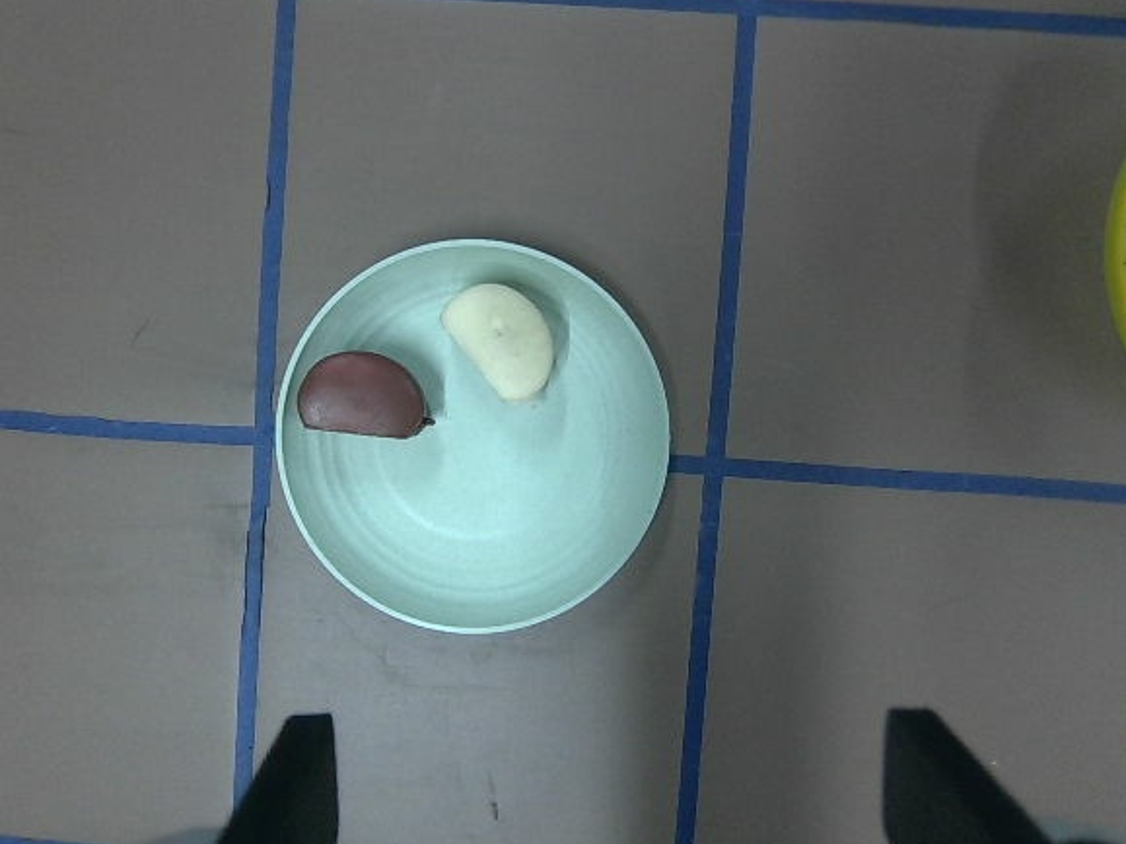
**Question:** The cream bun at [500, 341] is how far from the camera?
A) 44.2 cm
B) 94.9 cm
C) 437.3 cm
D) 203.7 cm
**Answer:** A) 44.2 cm

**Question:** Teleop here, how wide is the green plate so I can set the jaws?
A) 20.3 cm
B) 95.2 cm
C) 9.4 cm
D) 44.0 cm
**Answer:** A) 20.3 cm

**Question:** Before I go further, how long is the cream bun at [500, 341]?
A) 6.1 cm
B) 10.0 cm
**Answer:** A) 6.1 cm

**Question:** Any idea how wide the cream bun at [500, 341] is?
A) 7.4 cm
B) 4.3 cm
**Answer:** B) 4.3 cm

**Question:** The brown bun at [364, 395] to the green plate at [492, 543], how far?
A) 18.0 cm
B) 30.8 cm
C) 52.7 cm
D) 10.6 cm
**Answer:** D) 10.6 cm

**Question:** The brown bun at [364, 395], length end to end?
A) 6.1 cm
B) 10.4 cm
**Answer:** A) 6.1 cm

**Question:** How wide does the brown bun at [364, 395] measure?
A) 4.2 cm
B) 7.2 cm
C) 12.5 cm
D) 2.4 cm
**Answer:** A) 4.2 cm

